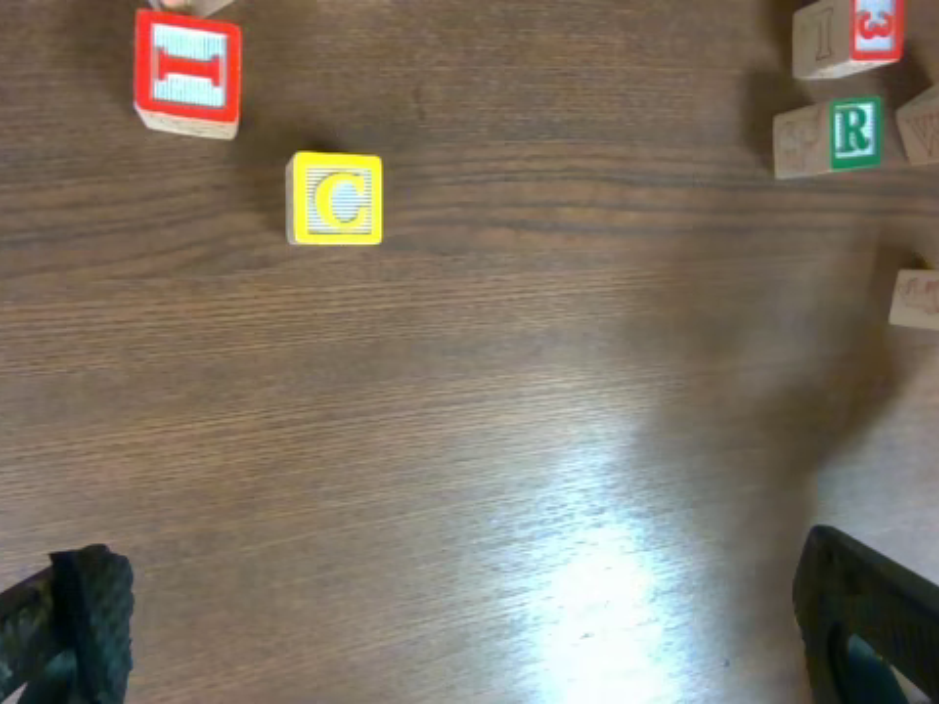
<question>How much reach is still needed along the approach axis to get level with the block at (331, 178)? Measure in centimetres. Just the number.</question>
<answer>15</answer>
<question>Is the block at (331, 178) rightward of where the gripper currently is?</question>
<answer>No.</answer>
